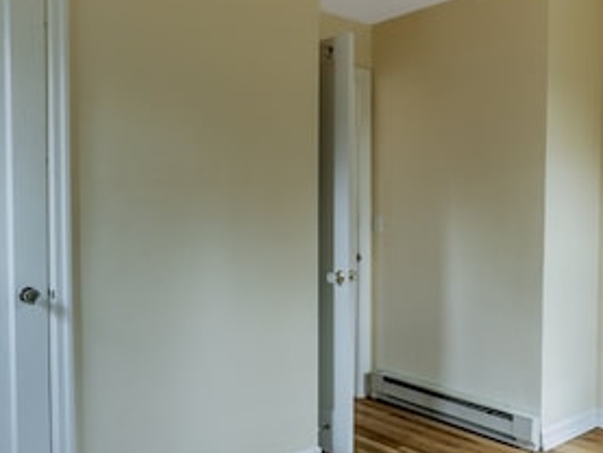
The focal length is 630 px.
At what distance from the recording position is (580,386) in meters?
3.36

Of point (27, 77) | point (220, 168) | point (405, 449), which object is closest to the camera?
point (27, 77)

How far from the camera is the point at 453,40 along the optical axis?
357cm

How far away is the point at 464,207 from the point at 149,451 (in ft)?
6.73

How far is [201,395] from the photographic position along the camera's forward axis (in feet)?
8.88

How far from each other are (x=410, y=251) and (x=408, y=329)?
50 cm

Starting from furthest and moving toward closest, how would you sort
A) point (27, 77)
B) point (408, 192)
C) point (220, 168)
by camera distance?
1. point (408, 192)
2. point (220, 168)
3. point (27, 77)

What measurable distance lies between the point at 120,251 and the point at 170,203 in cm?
27

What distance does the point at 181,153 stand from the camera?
2.62m

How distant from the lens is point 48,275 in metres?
2.35

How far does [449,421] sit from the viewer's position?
143 inches

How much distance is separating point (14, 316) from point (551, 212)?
243cm

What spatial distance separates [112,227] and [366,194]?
2061 millimetres

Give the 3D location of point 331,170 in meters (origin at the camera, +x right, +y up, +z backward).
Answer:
(0.17, 0.28, -3.22)

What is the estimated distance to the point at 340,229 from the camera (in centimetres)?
315

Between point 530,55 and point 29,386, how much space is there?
2671 millimetres

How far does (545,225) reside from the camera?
3.11m

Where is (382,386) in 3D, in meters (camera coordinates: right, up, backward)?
(0.55, -1.05, -4.13)

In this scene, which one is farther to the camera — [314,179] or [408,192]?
[408,192]

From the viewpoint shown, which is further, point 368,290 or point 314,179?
point 368,290

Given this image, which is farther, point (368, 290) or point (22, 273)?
point (368, 290)

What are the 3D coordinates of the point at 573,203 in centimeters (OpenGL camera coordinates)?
(149, 12, -326)

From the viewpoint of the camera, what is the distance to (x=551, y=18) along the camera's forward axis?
307 cm
